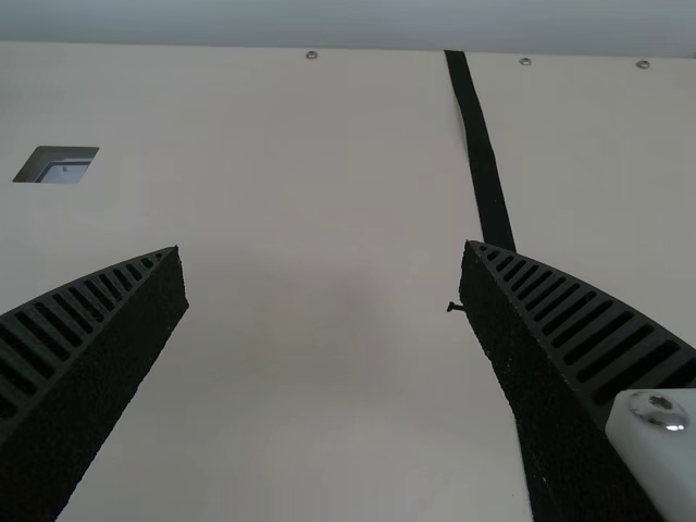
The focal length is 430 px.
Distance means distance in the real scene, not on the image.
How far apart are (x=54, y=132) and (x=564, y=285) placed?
0.501 m

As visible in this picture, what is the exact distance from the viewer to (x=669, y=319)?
305mm

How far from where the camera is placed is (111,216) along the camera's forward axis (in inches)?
14.19

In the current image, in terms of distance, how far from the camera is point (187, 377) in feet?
0.914

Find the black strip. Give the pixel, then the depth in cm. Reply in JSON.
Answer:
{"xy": [483, 157], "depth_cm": 40.7}

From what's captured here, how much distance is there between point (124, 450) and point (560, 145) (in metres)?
0.444

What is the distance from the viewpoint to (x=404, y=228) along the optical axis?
0.355m

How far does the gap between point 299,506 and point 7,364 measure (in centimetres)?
20.5

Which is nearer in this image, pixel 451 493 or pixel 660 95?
pixel 451 493

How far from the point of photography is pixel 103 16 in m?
0.553

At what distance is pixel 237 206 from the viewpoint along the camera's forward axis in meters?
0.369

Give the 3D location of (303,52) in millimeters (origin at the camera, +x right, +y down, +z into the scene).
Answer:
(-55, -254, 520)

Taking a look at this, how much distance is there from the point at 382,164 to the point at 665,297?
0.824ft

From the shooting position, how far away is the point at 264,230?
353mm

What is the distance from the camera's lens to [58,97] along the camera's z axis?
0.464 metres

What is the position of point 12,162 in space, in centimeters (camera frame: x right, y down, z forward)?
(-31.9, -9.3, 40.0)

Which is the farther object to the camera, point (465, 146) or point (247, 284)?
point (465, 146)

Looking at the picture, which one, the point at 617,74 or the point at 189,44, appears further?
the point at 189,44
